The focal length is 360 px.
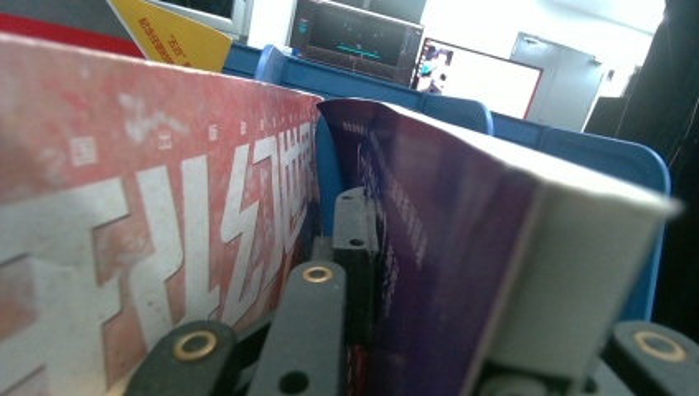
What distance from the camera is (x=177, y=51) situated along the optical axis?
149 mm

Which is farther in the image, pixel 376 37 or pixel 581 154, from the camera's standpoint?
pixel 376 37

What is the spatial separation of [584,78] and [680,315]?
4261mm

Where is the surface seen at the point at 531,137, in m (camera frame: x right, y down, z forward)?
(0.113, -0.038, 0.222)

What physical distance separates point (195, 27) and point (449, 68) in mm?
1770

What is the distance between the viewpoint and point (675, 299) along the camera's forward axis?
131.2cm

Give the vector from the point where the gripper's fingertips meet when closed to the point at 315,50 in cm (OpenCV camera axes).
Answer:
(-17.4, -70.1, 156.1)

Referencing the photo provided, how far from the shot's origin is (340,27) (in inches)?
65.44

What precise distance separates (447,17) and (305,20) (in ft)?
10.357

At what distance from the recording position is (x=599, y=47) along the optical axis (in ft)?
14.604

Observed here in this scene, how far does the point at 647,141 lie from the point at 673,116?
0.101 m

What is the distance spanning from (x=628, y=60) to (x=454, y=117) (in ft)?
19.033

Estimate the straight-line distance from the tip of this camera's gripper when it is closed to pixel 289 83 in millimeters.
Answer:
112

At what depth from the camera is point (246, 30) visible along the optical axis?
1.219 metres

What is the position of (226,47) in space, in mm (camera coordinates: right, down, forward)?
(-55, -67, 158)

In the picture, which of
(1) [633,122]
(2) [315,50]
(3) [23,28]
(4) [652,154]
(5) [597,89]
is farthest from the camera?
(5) [597,89]

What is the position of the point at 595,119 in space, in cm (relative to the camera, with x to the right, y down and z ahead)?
(143.0, -45.8, 206.9)

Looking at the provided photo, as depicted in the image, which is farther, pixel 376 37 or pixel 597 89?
pixel 597 89

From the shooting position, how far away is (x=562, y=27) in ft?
14.344

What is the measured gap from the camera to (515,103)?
179.2 centimetres

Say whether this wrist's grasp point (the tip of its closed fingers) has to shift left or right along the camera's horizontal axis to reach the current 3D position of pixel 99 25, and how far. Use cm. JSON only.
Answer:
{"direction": "left", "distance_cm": 9.8}

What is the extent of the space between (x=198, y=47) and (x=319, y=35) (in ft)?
5.449

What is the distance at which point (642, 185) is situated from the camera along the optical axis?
155 millimetres

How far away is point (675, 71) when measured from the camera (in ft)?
3.764

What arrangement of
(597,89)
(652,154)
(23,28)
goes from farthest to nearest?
(597,89), (652,154), (23,28)

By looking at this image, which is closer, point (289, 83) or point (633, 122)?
point (289, 83)
